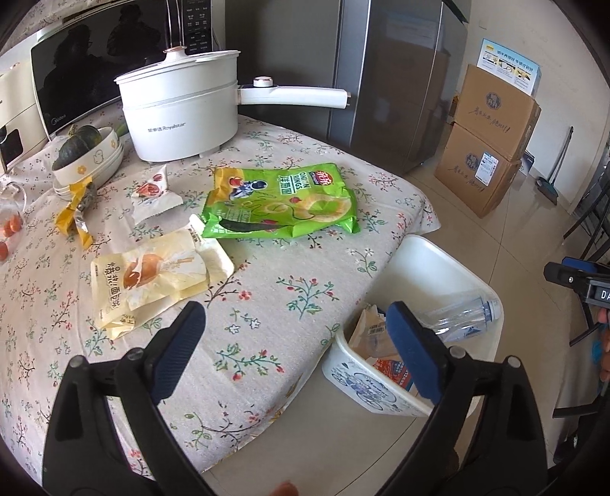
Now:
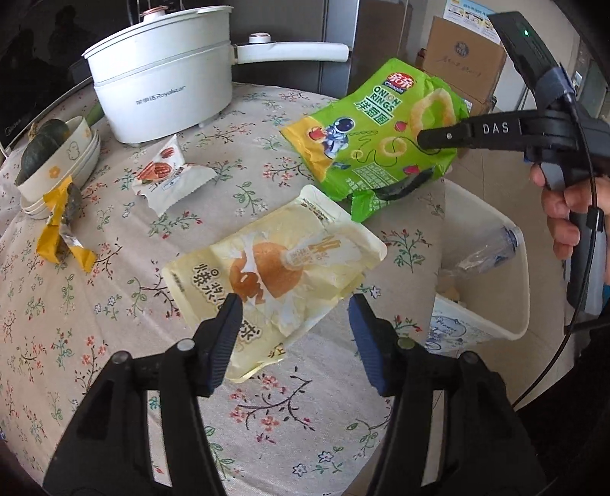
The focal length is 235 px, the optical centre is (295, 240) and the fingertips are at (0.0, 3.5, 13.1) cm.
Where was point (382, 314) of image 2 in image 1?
[252, 344]
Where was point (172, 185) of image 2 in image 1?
[151, 204]
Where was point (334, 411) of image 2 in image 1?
[183, 398]
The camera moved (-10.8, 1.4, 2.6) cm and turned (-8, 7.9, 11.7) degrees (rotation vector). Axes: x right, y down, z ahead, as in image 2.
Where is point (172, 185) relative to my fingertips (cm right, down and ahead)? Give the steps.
Match in image 1: (151, 204)
Lens distortion: too large to triangulate
Depth by eye ≈ 19.0 cm
Right of the camera ≈ -11.2 cm
Down from the camera ≈ -5.0 cm
From the fingertips = (right, down, depth) - fingertips = (-11.2, -5.0, 19.0) - (0.0, 3.5, 13.1) = (-11.2, -8.5, 5.9) cm
Would the fingertips close on that exact spot? no
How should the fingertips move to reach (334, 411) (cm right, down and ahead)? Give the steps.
Match in image 1: (183, 398)
Lens distortion: too large to triangulate
Depth by eye ≈ 11.8 cm
Right of the camera ≈ 2.5 cm
Down from the camera ≈ 10.8 cm
From the fingertips = (right, down, depth) - fingertips = (2.5, 10.8, 11.8) - (0.0, 3.5, 13.1) = (2.5, 7.3, -1.3) cm
Would the fingertips close on that exact spot? no
